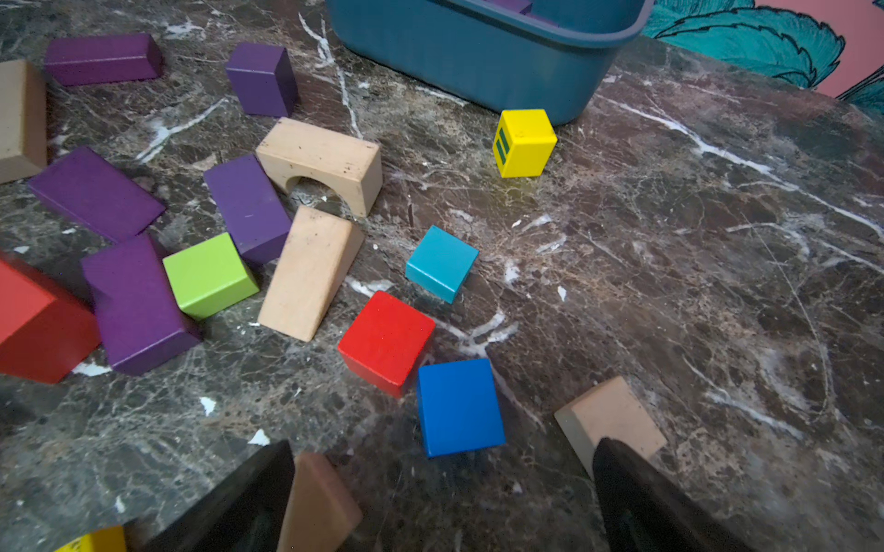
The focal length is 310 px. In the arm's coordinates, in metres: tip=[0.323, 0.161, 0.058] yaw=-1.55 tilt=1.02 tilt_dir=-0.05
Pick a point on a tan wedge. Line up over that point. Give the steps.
Tan wedge: at (311, 272)
Spot straight below the gripper: (428, 468)
Error right in the picture ≈ -0.060 m
Error up in the picture ≈ 0.077 m
Picture right, in the arm's axes = (cos(yaw), sin(yaw)) = (cos(-1.55), sin(-1.55)) = (0.021, -1.000)
Picture up, in the arm's axes = (-sin(yaw), cos(yaw)) = (1.000, 0.021)
Move = error right × picture right + error up × picture up = -0.060 × (0.021, -1.000) + 0.077 × (1.000, 0.021) = (0.076, 0.062) m
Target = tip + move = (0.323, 0.161) + (0.076, 0.062) = (0.399, 0.223) m
Length of the move = √(0.076² + 0.062²) = 0.098 m
Lined up already (within 0.02 m)? 0.098 ≥ 0.02, so no
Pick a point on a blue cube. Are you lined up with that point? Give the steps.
Blue cube: at (459, 405)
Spot straight below the gripper: (428, 468)
Error right in the picture ≈ 0.008 m
Error up in the picture ≈ 0.018 m
Picture right, in the arm's axes = (cos(yaw), sin(yaw)) = (cos(-1.55), sin(-1.55)) = (0.021, -1.000)
Picture up, in the arm's axes = (-sin(yaw), cos(yaw)) = (1.000, 0.021)
Move = error right × picture right + error up × picture up = 0.008 × (0.021, -1.000) + 0.018 × (1.000, 0.021) = (0.018, -0.008) m
Target = tip + move = (0.323, 0.161) + (0.018, -0.008) = (0.341, 0.153) m
Length of the move = √(0.018² + (-0.008)²) = 0.01970 m
Lined up (within 0.02 m)? 0.01970 < 0.02, so yes
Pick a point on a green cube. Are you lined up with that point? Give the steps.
Green cube: at (208, 274)
Spot straight below the gripper: (428, 468)
Error right in the picture ≈ -0.108 m
Error up in the picture ≈ 0.073 m
Picture right, in the arm's axes = (cos(yaw), sin(yaw)) = (cos(-1.55), sin(-1.55)) = (0.021, -1.000)
Picture up, in the arm's axes = (-sin(yaw), cos(yaw)) = (1.000, 0.021)
Move = error right × picture right + error up × picture up = -0.108 × (0.021, -1.000) + 0.073 × (1.000, 0.021) = (0.071, 0.110) m
Target = tip + move = (0.323, 0.161) + (0.071, 0.110) = (0.394, 0.271) m
Length of the move = √(0.071² + 0.110²) = 0.131 m
Lined up (within 0.02 m)? 0.131 ≥ 0.02, so no
